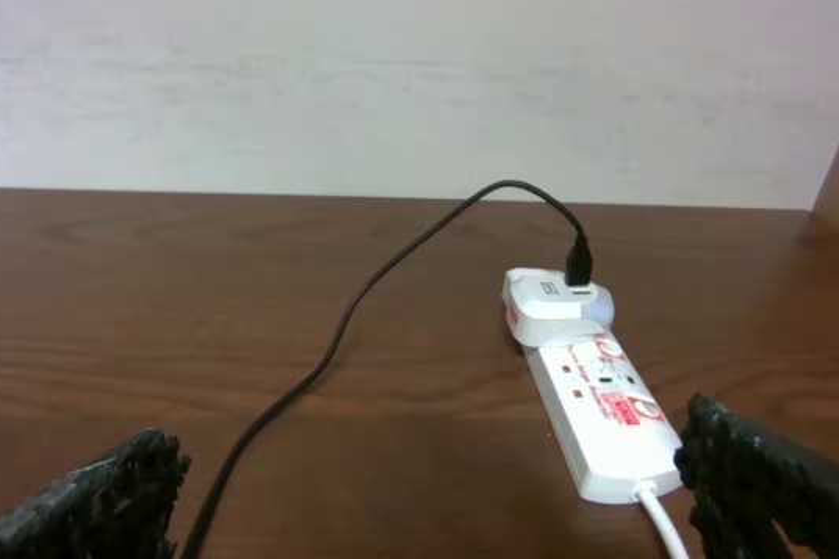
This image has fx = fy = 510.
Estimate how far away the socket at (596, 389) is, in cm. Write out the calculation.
True span ~ 16.1 cm
Opposite edges: (546, 270), (643, 501)
Apparent span = sqrt((643 - 546)**2 + (501 - 270)**2) = 251 px
Depth = focal length * true span / apparent span = 510 * 16.1 / 251 = 32.7 cm
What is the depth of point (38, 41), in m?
0.523
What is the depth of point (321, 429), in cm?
31.2
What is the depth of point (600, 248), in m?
0.541
